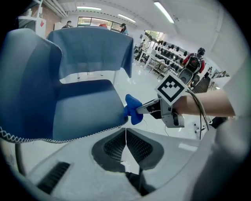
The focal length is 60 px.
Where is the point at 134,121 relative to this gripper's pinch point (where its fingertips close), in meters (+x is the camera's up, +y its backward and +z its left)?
(-0.038, -0.135, -0.028)

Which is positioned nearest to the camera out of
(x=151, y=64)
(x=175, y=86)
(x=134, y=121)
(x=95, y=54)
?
(x=175, y=86)

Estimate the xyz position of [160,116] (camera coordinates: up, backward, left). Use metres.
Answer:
(-0.061, -0.194, -0.128)

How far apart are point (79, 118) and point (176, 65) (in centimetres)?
366.2

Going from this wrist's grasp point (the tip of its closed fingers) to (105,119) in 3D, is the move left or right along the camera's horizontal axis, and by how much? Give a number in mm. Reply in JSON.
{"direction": "left", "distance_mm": 103}

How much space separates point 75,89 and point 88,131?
0.273m

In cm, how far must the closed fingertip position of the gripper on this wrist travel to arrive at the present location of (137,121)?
14.5

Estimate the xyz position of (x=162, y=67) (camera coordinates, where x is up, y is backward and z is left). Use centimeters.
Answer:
(145.3, -223.7, -167.5)

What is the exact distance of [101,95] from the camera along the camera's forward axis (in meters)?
0.344

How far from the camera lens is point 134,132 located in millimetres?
88

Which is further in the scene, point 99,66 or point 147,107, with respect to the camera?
point 99,66

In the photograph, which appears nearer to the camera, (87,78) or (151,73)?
(87,78)

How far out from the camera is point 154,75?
242.2cm

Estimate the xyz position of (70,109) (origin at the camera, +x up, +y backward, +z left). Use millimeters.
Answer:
(-49, -229, 270)

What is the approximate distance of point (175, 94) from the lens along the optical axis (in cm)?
12.5

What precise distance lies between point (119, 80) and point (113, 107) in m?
1.098

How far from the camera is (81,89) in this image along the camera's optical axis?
32.4cm

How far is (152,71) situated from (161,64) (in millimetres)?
767

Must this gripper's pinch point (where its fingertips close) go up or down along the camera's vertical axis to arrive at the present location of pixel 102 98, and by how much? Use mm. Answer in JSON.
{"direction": "up", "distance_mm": 57}

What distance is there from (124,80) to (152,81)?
1091 millimetres

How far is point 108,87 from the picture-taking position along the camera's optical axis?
0.411 meters

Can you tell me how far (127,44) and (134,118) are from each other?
54.5 cm

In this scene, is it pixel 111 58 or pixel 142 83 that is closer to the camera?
pixel 111 58

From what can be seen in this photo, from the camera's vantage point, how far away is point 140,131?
0.290 ft

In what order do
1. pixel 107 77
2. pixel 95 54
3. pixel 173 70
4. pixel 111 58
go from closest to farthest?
1. pixel 95 54
2. pixel 111 58
3. pixel 107 77
4. pixel 173 70

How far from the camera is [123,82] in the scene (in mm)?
1303

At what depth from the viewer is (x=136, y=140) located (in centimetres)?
7.7
